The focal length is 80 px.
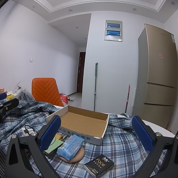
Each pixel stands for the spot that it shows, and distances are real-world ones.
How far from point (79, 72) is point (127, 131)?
13.710ft

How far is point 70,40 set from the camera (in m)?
3.056

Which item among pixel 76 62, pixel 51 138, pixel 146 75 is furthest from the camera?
pixel 76 62

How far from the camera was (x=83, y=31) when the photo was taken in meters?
2.384

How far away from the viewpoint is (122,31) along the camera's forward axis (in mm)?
1202

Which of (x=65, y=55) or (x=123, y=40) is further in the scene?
(x=65, y=55)

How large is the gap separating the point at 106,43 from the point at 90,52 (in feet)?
1.075

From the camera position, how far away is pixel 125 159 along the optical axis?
163 millimetres

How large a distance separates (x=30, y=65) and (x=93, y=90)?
1.554 metres

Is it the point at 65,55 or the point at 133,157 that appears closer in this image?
the point at 133,157

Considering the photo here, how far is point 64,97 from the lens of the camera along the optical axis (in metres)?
2.565

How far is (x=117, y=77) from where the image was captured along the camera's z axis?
135.3 cm

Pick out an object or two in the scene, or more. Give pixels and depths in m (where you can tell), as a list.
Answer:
- shallow brown cardboard box (82,123): 0.372 m
- black tissue pack (99,165)
- light-blue tissue pack (70,146): 0.179 m

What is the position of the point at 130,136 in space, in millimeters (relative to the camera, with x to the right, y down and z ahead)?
(168, 196, 278)

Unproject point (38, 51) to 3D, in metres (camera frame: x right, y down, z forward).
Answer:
(-1.293, -0.946, 1.708)

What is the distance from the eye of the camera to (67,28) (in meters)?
2.152

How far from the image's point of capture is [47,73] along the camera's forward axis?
221.2 cm

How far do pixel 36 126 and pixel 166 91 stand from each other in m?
1.278
